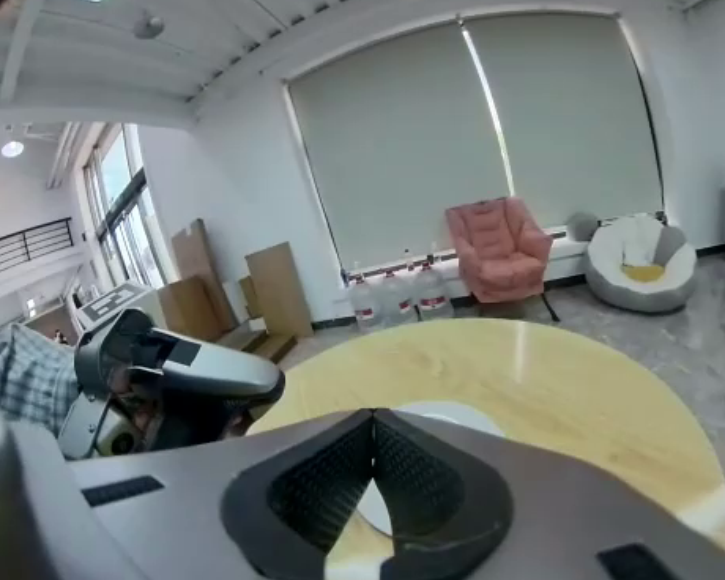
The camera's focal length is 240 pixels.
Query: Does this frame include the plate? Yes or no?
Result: Yes.
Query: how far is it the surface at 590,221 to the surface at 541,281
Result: That's roughly 0.91 m.
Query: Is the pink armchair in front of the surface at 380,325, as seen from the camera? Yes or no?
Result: Yes.
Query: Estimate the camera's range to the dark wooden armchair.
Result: I don't see the dark wooden armchair anywhere in the frame.
